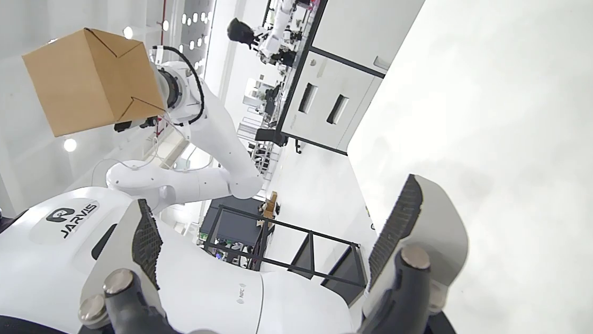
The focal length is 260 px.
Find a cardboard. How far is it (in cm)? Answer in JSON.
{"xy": [92, 78], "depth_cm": 21.6}
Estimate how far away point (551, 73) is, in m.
0.267
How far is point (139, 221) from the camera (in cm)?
10.0
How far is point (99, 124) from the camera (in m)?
0.232
